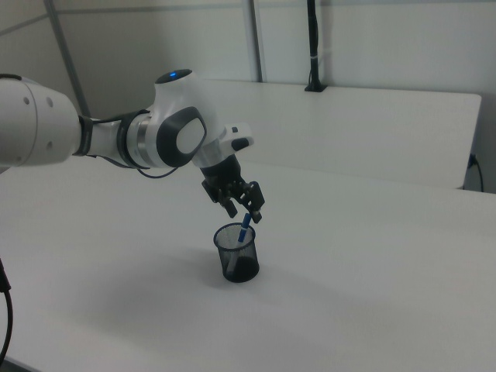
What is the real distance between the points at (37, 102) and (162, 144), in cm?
22.3
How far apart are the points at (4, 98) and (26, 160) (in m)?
0.083
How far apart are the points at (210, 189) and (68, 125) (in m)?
0.433
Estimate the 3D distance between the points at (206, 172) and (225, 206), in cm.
13.3
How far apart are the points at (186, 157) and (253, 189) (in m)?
0.179
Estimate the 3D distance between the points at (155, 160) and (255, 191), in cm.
22.9
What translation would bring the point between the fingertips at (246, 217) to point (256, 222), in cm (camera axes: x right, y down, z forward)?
2.1, 0.7, -3.4
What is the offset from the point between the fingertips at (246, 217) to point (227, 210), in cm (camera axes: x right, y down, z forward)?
-4.1, -1.5, 0.3
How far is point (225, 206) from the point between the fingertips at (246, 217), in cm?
5.0
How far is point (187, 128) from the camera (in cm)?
78.7
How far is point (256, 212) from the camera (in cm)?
97.2
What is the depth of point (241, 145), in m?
0.887
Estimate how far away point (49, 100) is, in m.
0.596
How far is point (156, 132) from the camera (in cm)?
76.3
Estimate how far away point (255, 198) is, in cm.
93.4
